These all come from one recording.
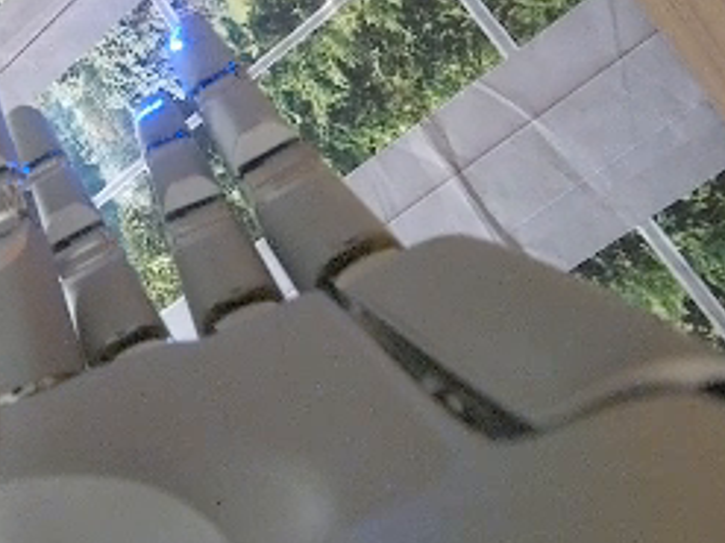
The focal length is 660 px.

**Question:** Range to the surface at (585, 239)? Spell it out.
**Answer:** fifty-nine centimetres

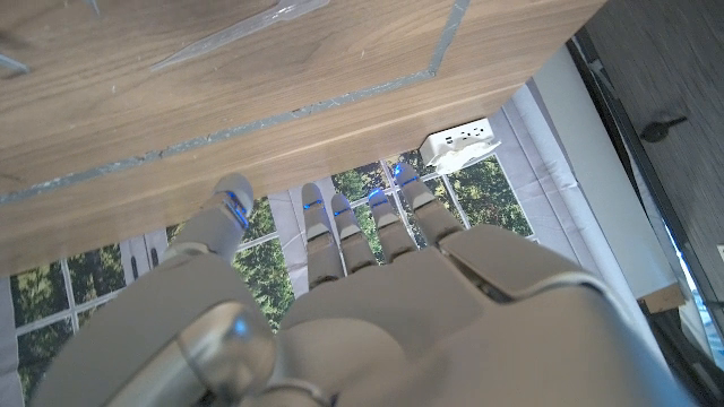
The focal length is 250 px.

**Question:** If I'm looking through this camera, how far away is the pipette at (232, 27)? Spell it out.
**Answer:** nineteen centimetres

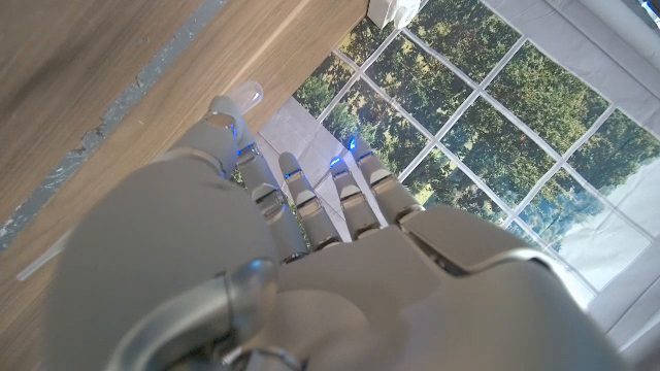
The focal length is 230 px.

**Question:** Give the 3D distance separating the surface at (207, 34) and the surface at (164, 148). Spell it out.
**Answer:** fifteen centimetres

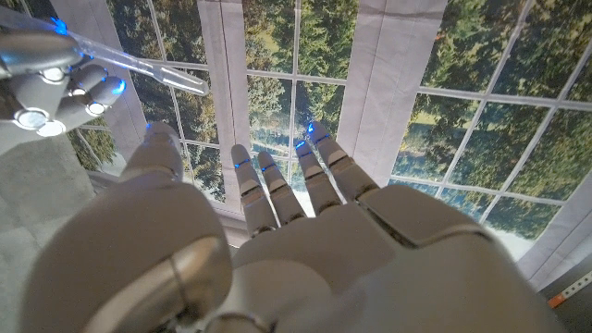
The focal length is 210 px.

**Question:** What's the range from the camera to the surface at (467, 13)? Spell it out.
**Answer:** thirty-six centimetres

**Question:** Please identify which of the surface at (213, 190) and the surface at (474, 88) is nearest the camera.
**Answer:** the surface at (474, 88)

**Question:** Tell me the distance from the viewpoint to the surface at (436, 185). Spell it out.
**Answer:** fifty-two centimetres

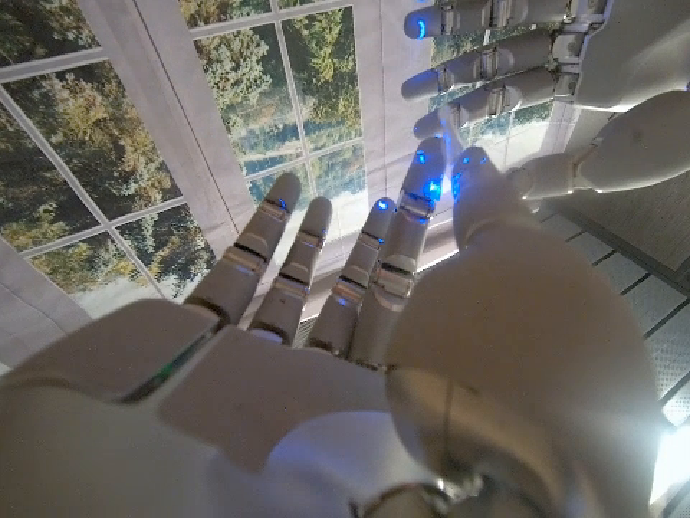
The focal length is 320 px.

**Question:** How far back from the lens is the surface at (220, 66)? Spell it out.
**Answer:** forty-six centimetres

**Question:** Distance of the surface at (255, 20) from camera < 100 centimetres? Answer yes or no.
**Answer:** yes

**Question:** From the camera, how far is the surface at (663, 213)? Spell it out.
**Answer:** one hundred fifty-seven centimetres

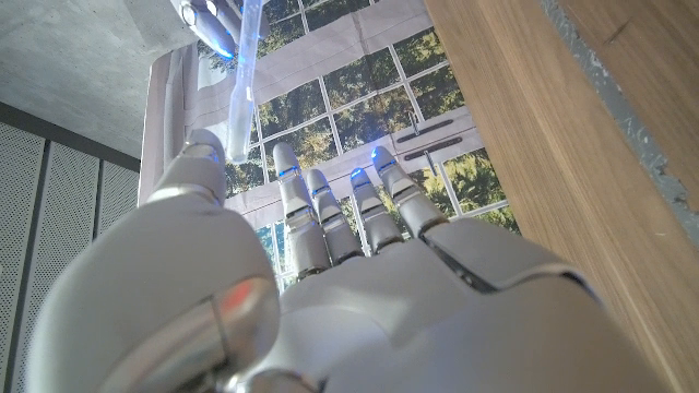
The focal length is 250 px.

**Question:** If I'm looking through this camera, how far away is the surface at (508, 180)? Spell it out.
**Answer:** forty-four centimetres

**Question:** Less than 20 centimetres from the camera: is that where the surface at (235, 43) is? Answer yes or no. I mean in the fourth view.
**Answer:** no

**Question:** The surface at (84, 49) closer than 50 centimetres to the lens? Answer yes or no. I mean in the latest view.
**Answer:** no

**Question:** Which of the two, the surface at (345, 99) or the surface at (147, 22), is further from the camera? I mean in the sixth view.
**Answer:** the surface at (147, 22)

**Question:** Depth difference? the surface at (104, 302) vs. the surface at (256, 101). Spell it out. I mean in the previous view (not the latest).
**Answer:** nine centimetres

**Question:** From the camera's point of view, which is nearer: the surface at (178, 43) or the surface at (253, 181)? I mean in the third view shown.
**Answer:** the surface at (253, 181)

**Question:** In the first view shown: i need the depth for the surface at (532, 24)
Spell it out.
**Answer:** fifty-seven centimetres

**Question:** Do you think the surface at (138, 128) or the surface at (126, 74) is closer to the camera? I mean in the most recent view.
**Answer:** the surface at (126, 74)

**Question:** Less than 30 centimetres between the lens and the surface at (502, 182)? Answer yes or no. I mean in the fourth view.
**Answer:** no

